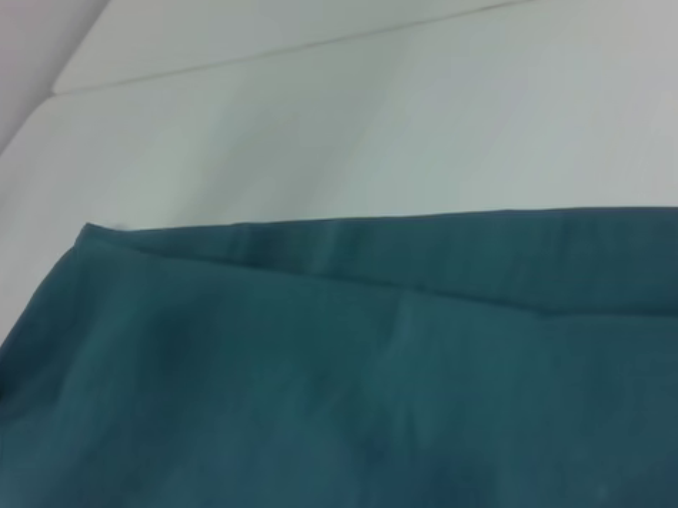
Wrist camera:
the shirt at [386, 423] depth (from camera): 349 millimetres.
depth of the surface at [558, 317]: 330 millimetres.
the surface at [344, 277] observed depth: 423 millimetres.
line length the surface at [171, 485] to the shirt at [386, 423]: 114 millimetres.
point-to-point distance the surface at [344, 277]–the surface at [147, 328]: 137 millimetres.
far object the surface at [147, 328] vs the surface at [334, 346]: The surface at [147, 328].
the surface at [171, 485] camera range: 398 millimetres.
